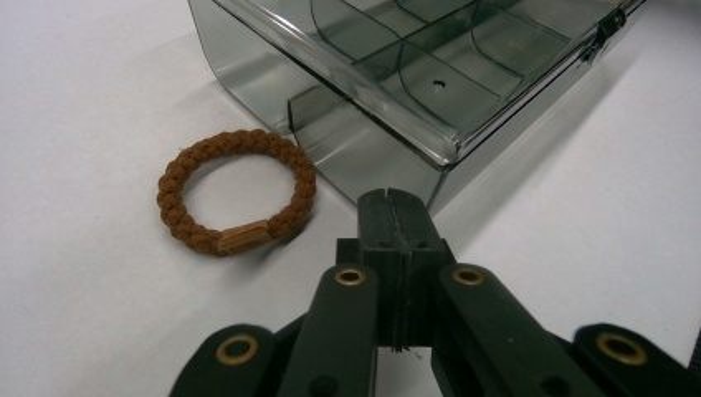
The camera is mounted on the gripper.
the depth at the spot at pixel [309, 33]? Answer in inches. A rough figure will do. 7 in
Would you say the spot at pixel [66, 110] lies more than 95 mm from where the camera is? yes
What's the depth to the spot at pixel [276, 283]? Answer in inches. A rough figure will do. 4 in
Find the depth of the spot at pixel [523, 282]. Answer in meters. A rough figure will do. 0.12 m
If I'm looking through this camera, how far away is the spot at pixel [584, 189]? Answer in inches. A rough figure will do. 6 in
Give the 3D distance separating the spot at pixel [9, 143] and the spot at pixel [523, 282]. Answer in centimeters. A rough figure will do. 19 cm
